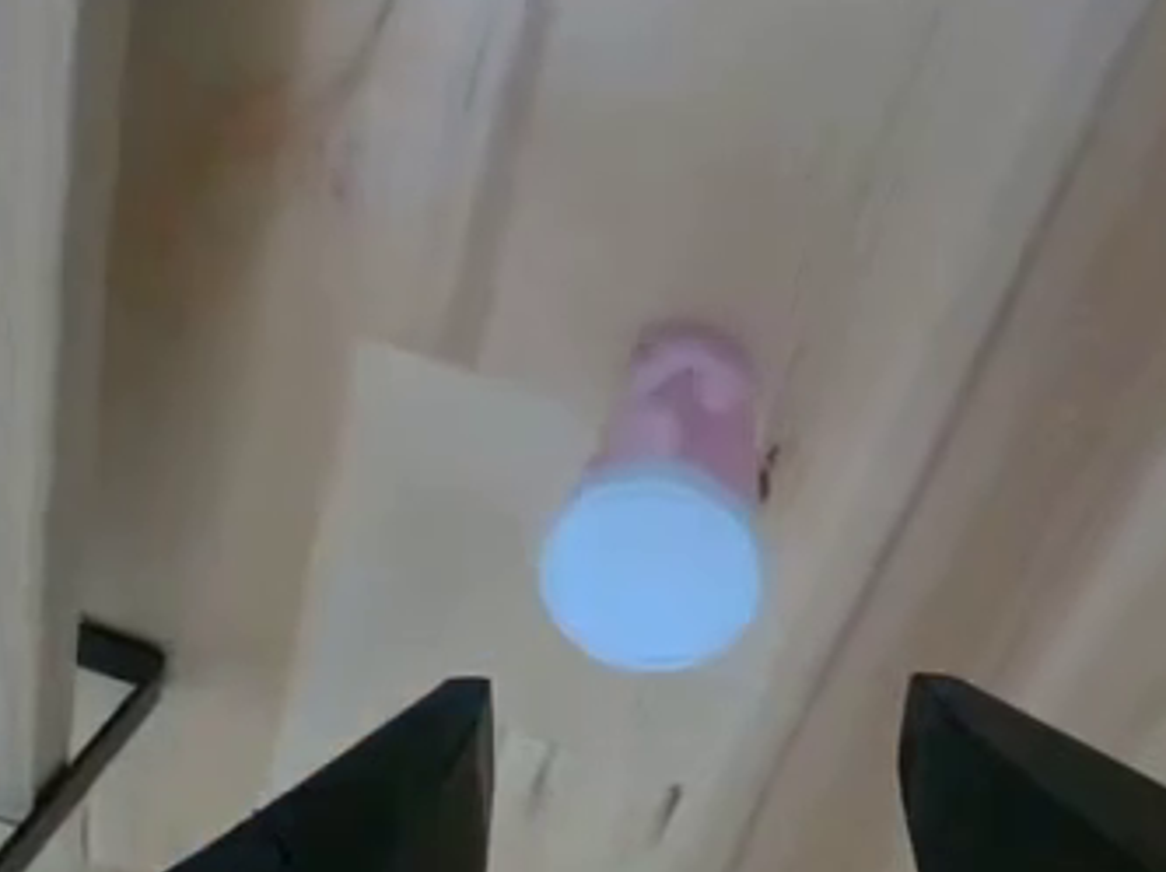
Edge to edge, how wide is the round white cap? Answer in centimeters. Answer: 2.5
